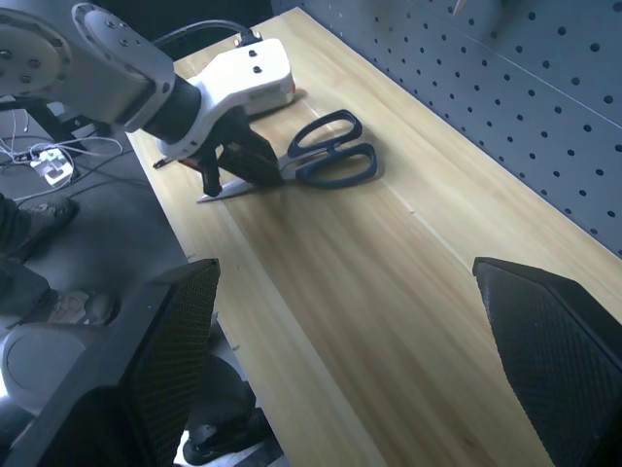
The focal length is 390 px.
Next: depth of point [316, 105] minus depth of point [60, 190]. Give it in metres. -0.885
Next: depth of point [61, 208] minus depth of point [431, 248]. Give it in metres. 0.901
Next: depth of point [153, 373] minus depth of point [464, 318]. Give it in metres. -0.234
